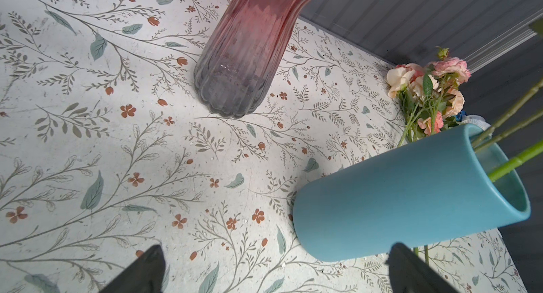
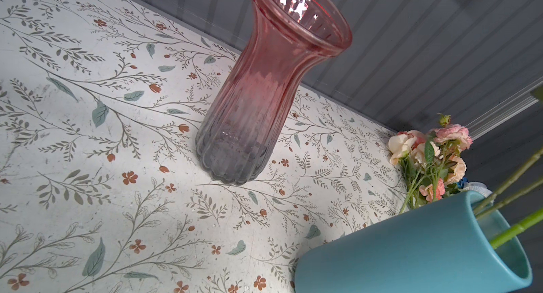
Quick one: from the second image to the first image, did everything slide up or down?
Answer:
up
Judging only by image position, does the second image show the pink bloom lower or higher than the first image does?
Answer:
lower
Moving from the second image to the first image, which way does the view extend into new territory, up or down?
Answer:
down
